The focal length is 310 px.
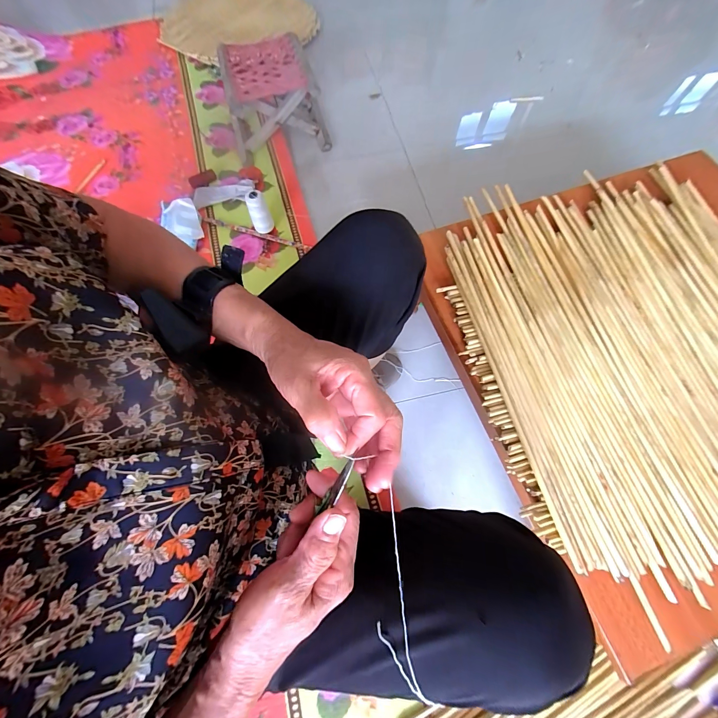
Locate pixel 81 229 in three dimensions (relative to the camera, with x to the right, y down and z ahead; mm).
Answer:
(-239, -111, 271)

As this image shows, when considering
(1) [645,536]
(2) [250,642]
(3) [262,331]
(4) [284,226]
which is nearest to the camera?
(2) [250,642]

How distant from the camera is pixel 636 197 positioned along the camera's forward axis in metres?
0.598

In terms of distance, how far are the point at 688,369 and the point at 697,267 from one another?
8.05 inches

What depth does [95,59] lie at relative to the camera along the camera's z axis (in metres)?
1.083

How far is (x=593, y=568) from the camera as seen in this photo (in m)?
0.396

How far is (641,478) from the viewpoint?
43.6 cm

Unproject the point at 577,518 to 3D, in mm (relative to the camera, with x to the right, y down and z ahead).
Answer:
(290, 212, 418)

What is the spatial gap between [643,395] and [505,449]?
0.230 meters

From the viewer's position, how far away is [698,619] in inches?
14.95

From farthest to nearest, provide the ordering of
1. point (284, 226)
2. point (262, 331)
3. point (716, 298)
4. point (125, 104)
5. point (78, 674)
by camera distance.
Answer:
point (125, 104) → point (284, 226) → point (716, 298) → point (262, 331) → point (78, 674)

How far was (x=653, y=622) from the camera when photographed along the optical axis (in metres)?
0.379

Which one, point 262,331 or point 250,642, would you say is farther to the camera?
point 262,331

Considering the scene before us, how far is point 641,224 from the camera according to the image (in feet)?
1.909

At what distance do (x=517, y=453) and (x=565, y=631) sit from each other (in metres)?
0.272

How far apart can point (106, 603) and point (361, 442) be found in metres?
0.170

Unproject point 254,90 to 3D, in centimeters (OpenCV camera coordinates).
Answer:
(-27.0, -69.7, 81.5)

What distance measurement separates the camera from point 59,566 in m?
0.163

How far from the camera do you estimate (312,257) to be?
34.5 centimetres

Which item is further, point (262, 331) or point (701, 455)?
point (701, 455)

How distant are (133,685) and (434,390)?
64.7cm

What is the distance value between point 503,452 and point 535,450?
4.4cm

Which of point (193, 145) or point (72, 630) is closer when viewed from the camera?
point (72, 630)
